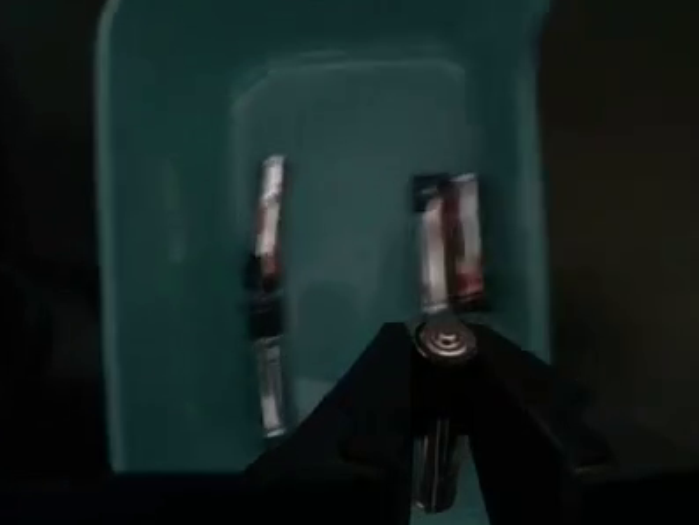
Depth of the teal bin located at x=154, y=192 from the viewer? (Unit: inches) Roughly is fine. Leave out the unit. 6
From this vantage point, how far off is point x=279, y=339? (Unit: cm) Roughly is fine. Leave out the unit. 18
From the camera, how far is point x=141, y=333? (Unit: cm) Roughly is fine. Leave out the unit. 15
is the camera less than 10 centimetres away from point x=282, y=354 No
